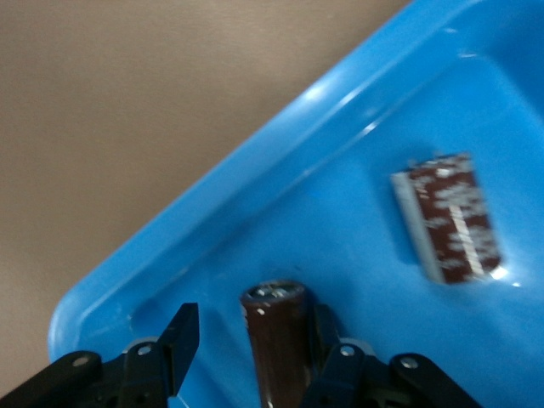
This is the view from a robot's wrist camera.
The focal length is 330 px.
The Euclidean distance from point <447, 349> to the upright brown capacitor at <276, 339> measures 8.1cm.
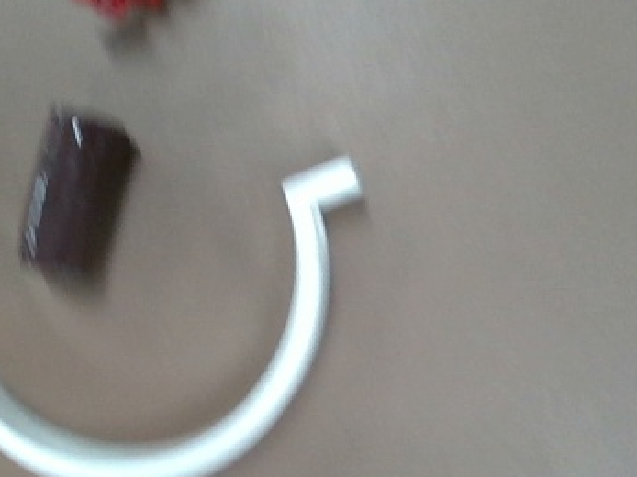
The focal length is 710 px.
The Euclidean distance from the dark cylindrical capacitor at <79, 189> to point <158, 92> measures 5.2cm.
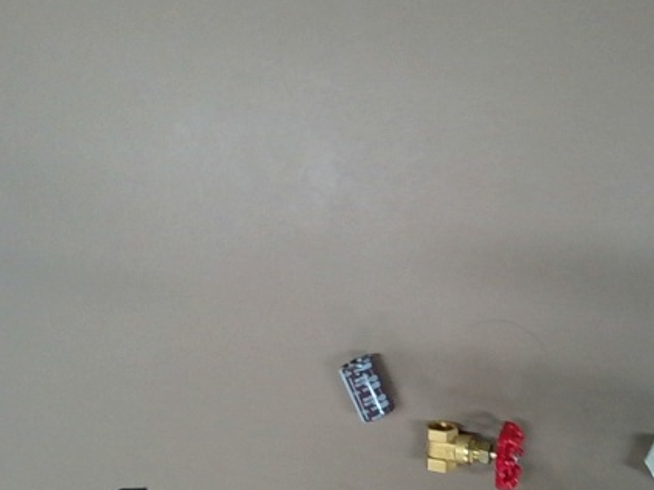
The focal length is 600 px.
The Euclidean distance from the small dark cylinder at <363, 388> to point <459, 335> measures 8.6cm.
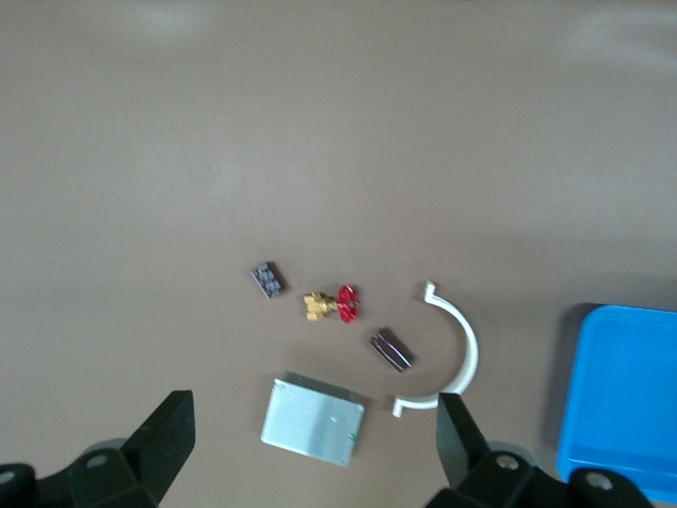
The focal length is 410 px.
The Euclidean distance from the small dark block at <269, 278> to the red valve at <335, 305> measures 10.1cm.
